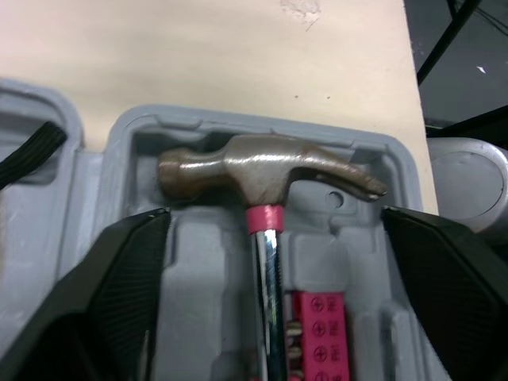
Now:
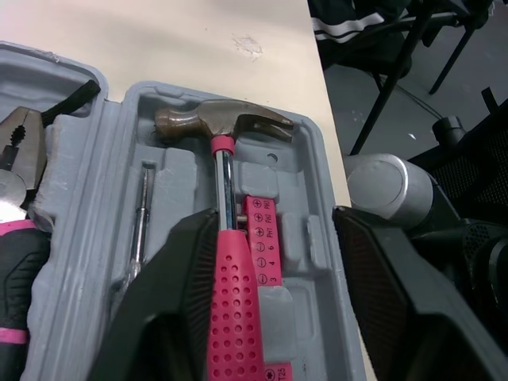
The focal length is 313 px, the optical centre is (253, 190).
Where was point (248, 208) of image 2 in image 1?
[303, 314]
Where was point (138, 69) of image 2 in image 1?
[133, 72]
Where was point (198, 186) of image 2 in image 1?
[228, 284]
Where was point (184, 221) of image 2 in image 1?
on the gripper
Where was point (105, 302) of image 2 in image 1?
out of view
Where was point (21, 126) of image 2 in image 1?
out of view
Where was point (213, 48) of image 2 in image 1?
[244, 20]
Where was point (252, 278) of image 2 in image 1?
out of view
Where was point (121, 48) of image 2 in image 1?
[107, 36]
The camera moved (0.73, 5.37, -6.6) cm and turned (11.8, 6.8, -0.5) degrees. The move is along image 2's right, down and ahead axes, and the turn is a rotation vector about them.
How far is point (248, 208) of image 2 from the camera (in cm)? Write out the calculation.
In image 1: (303, 314)
Lens distortion: small
Corrected for the turn = (303, 314) rotated by (-11.8, -6.8, 0.5) degrees = (267, 395)
Parallax in y = 395 - 208 = 187 px
Pixels from centre = 395 - 190 = 205 px
Depth = (focal length * move down - pixels from centre * move ahead) / parallax = (313 * 5.37 - 205 * (-6.6)) / 187 = (1680.81 - (-1353)) / 187 = 3033.81 / 187 = 16.2 cm
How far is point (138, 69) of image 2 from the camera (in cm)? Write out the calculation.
In image 1: (133, 72)
Lens distortion: small
Corrected for the turn = (133, 72) rotated by (-11.8, -6.8, 0.5) degrees = (97, 136)
Parallax in y = 136 - 69 = 67 px
Pixels from centre = 136 - 190 = -54 px
Depth = (focal length * move down - pixels from centre * move ahead) / parallax = (313 * 5.37 - (-54) * (-6.6)) / 67 = (1680.81 - 356.4) / 67 = 1324.41 / 67 = 19.8 cm
